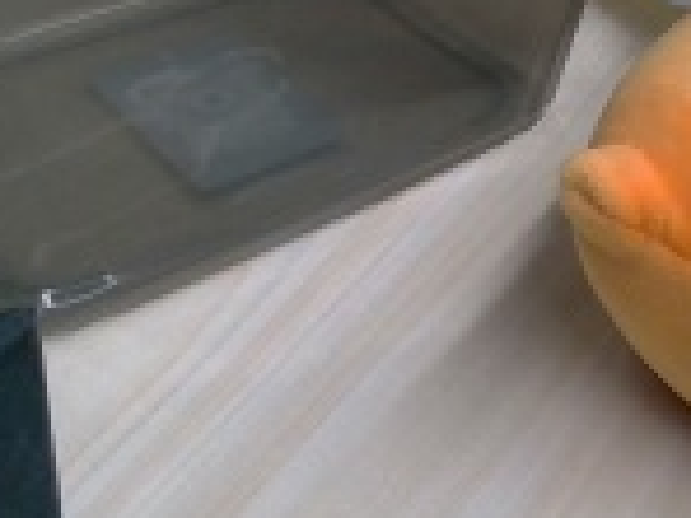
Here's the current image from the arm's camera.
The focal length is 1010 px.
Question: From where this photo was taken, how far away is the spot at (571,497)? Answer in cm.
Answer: 21.7 cm.

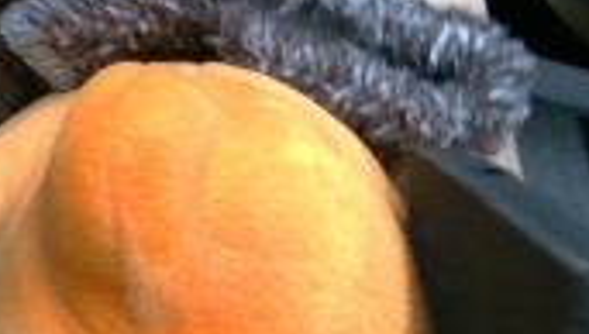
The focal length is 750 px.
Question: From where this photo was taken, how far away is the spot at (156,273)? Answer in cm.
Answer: 7.9 cm.

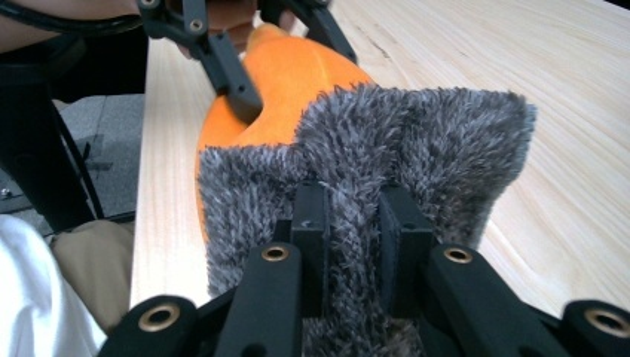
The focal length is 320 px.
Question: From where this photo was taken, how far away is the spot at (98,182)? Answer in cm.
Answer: 121.6 cm.

